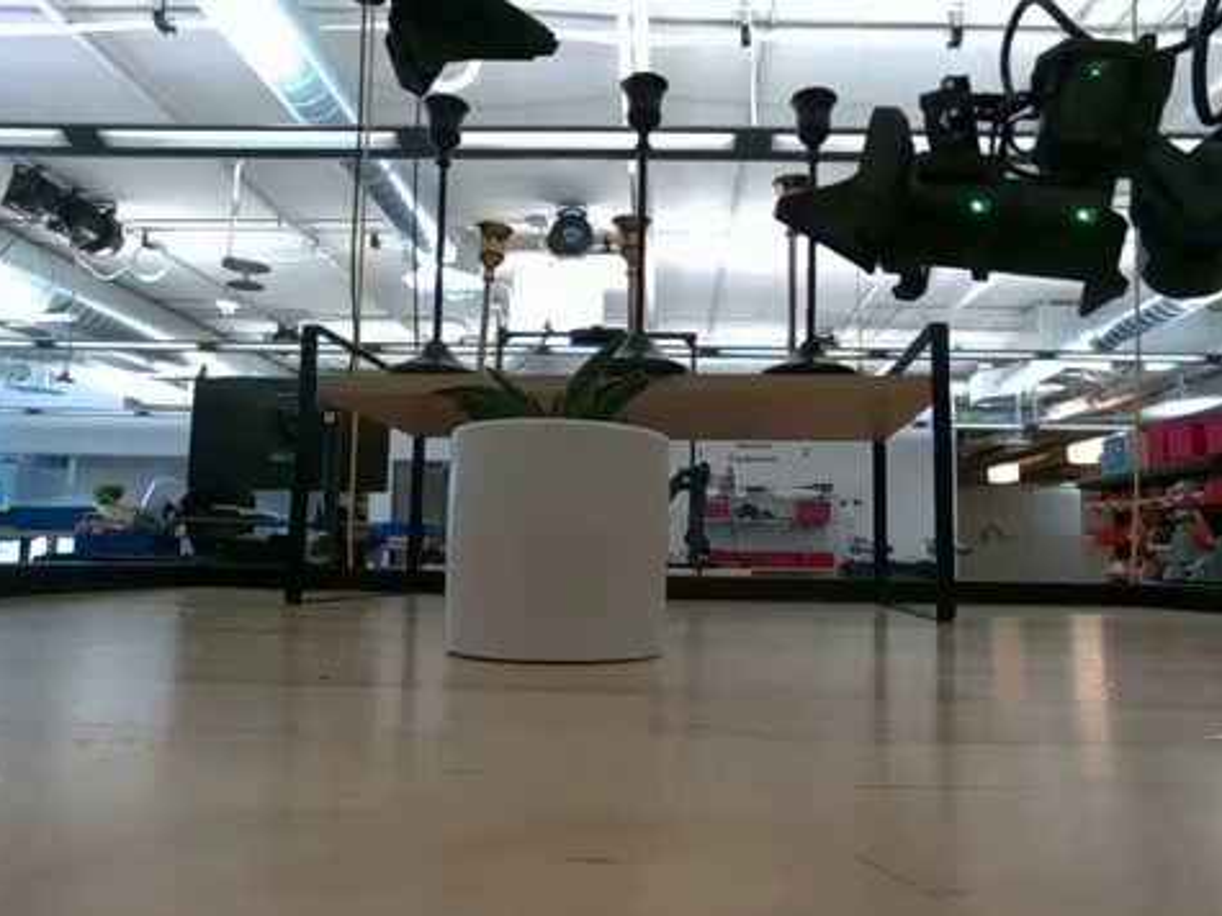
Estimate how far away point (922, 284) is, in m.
0.598
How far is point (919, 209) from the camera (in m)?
0.516
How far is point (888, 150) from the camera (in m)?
0.462
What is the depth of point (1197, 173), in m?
0.441
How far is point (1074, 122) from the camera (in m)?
0.486
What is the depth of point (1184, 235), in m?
0.445
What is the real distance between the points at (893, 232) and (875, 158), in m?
0.078
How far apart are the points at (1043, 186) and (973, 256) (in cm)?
5.3
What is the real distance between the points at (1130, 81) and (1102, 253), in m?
0.101
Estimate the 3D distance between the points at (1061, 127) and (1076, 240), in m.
0.069
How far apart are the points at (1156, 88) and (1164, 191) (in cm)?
7.9
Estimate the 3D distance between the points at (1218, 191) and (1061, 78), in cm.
11.7
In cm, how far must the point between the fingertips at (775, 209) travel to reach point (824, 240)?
4.2
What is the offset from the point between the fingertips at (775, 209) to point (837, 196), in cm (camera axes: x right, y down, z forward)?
3.6, 0.1, -3.2
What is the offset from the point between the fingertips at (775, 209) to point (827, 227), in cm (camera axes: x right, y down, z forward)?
2.8, 2.2, -3.5
